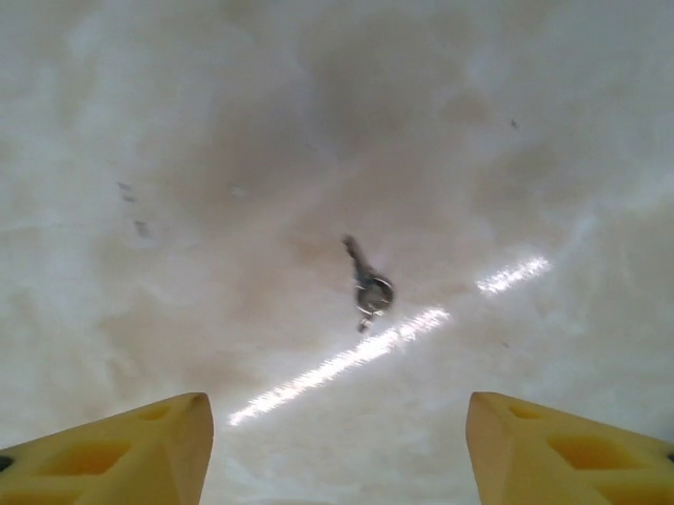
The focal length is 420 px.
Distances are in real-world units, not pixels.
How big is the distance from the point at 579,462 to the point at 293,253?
10.4 centimetres

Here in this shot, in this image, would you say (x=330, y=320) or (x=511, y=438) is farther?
(x=330, y=320)

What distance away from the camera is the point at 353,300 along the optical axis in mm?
152

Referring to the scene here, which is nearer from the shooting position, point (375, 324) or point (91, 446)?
point (91, 446)

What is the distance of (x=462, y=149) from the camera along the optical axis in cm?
13.4

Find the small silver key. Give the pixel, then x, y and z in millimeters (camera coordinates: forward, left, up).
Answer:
(369,286), at (150, -12, -11)

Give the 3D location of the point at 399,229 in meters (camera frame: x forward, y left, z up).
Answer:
(0.143, -0.022, 0.009)

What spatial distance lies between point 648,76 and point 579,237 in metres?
0.051

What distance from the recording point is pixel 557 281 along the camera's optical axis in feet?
0.466

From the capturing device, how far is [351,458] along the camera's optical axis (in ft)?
0.563

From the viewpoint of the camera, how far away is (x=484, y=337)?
15.1cm

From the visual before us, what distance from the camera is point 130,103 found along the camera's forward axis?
0.141m

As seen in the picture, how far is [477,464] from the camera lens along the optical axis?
8.9 cm

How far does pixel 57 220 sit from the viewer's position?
0.510 ft

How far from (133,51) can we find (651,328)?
201mm

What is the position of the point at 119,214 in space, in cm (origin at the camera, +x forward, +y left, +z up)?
(15.2, 8.1, 1.6)

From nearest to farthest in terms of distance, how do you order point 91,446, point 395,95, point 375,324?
point 91,446 → point 395,95 → point 375,324
